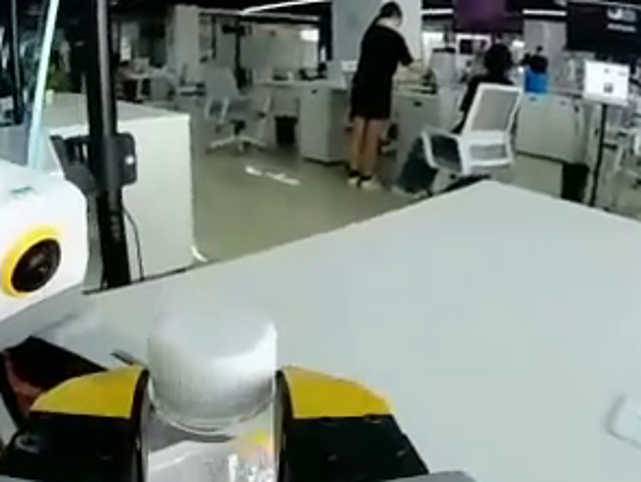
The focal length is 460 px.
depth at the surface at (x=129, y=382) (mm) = 97
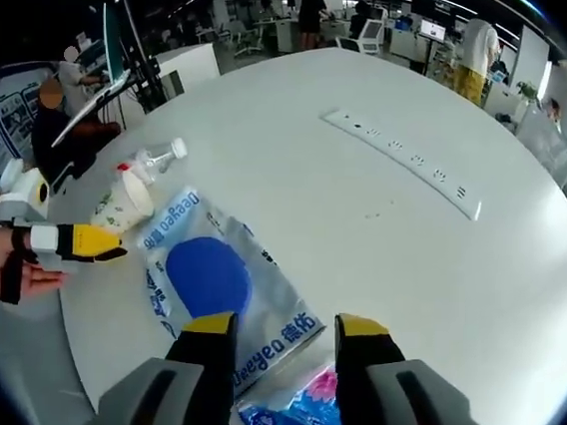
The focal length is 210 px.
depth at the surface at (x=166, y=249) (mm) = 209
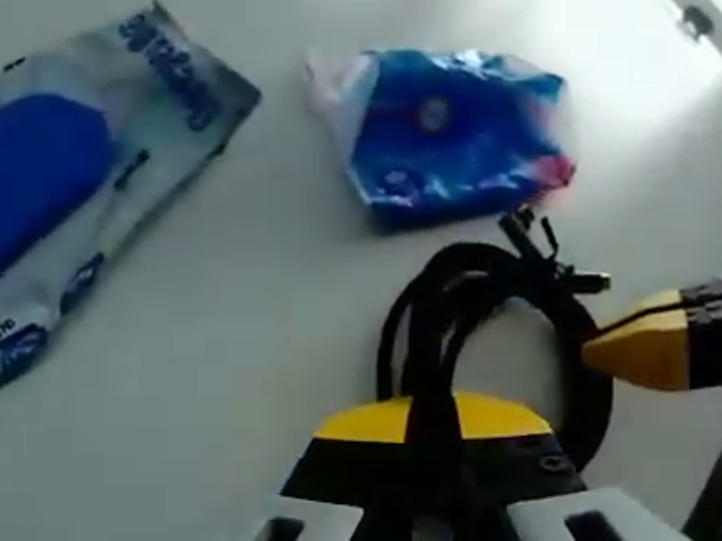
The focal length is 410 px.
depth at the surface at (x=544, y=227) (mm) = 185
